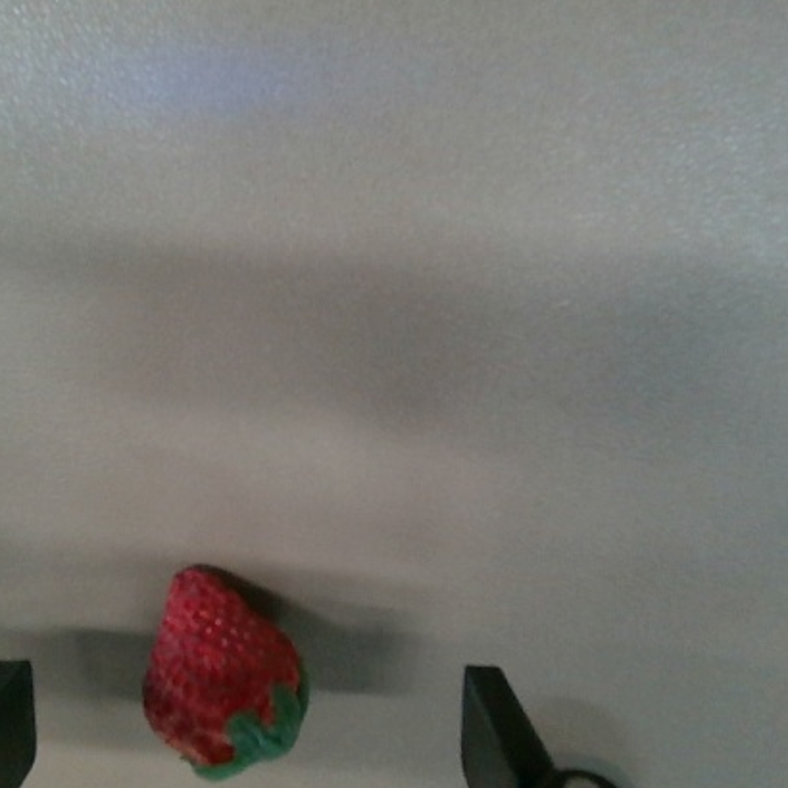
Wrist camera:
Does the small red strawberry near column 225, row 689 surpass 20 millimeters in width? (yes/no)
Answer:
Yes.
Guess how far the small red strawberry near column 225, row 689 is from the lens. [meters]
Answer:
Somewhere near 0.137 meters.
